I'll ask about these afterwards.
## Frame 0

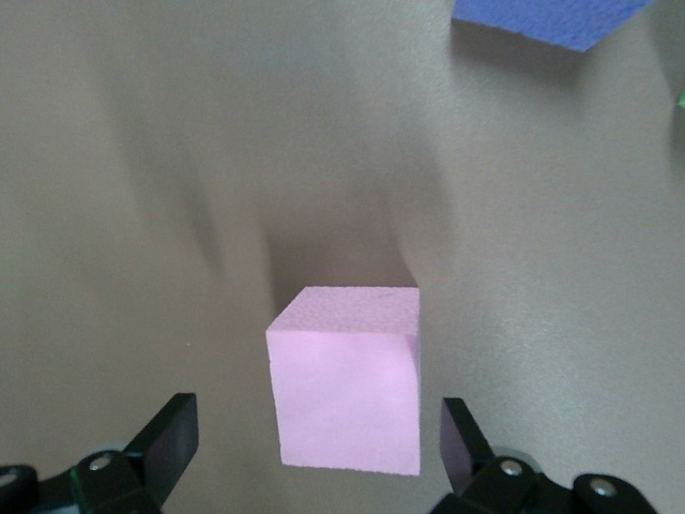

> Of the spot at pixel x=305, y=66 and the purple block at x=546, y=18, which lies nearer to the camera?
The purple block at x=546, y=18.
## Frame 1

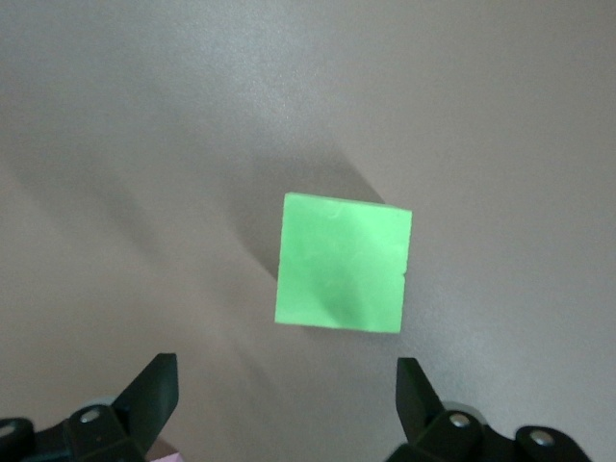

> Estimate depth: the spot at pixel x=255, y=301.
0.237m.
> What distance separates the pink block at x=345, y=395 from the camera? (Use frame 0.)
0.165m.
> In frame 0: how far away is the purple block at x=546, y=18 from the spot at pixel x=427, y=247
0.105m.
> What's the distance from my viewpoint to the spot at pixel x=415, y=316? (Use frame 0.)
0.173m.
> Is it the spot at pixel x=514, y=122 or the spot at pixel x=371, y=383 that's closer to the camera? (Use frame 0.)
The spot at pixel x=371, y=383.
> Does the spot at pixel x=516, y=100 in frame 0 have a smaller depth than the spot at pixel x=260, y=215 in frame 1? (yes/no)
Yes.
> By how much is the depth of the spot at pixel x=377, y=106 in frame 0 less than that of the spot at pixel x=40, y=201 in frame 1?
0.031m.
